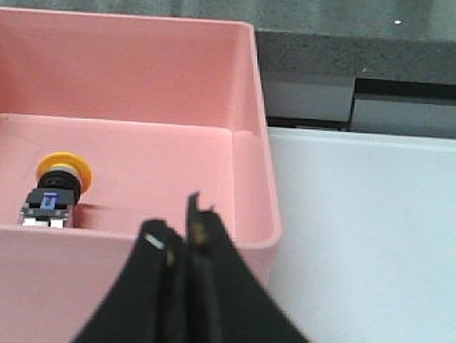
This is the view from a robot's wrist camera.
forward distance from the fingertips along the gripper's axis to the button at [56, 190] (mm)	269
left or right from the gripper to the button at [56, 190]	left
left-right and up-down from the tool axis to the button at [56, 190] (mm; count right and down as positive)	(-77, 136)
